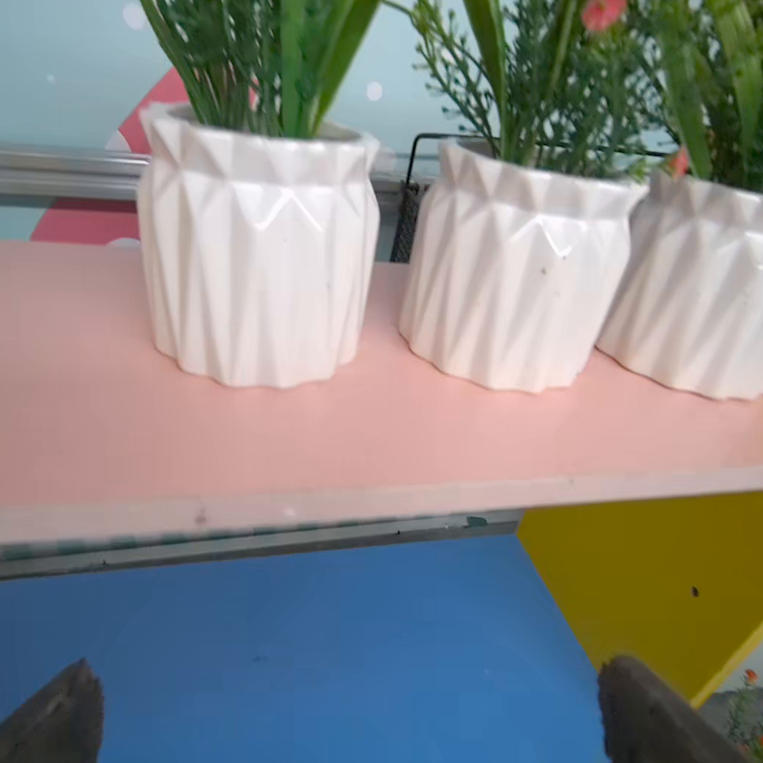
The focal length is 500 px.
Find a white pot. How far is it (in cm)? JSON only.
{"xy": [260, 215], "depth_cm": 16.1}
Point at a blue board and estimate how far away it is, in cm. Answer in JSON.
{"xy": [329, 692], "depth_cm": 36.6}
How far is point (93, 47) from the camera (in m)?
0.386
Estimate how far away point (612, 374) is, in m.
0.240
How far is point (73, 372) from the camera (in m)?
0.183
